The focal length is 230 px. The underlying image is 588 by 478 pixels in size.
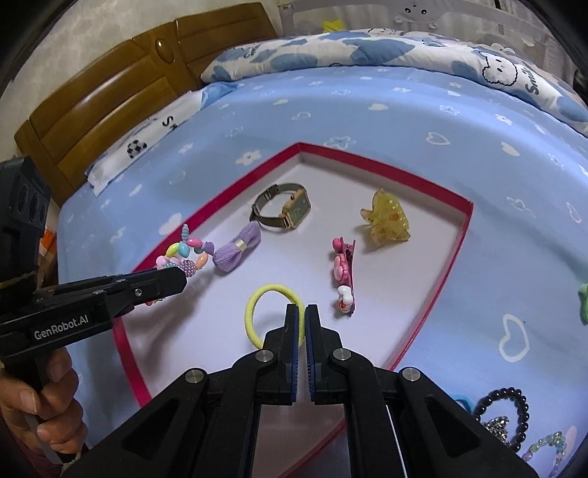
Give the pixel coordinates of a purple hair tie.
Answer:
(235, 250)

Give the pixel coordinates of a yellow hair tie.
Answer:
(257,305)

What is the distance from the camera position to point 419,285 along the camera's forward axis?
0.146 meters

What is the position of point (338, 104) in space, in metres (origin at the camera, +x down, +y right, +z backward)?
(-0.292, 0.079, -0.375)

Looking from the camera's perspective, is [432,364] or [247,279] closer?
[432,364]

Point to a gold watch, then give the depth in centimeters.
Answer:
[290,210], 19.5 centimeters

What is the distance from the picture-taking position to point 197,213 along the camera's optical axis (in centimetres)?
21.0

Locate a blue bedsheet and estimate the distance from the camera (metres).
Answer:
[368, 118], 0.314 metres

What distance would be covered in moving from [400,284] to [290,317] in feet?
0.292

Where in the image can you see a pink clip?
(344,272)

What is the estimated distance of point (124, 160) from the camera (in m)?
0.540

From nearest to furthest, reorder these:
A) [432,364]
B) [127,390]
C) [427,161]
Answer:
[432,364]
[127,390]
[427,161]

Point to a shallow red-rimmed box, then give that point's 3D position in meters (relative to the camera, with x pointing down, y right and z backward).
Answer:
[434,191], at (-0.054, 0.121, -0.172)

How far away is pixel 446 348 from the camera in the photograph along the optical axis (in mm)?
115

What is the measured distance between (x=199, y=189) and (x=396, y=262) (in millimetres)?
278

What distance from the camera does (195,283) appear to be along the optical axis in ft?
0.626

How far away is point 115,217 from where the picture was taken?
13.42 inches

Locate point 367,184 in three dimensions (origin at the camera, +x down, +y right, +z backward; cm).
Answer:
(-7.1, 7.1, -22.1)

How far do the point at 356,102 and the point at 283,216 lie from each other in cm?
33.9

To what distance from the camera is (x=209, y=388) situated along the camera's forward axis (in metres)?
0.063

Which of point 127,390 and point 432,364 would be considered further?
point 127,390

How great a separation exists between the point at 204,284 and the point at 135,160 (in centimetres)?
67.0

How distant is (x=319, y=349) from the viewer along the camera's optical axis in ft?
0.276
